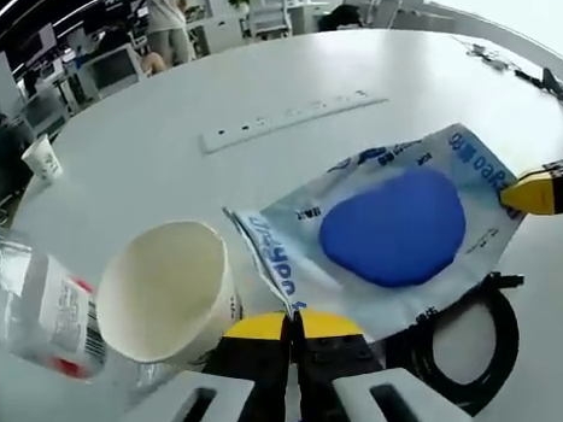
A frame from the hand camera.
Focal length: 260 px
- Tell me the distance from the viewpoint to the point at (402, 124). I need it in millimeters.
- Depth: 299 mm.
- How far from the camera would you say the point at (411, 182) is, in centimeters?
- Looks like 16.8 cm.
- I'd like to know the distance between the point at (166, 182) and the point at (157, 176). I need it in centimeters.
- About 2.4 cm.
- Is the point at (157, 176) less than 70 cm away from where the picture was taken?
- yes
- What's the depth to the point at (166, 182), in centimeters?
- 27.6 cm or so.
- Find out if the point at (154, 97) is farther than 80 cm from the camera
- no
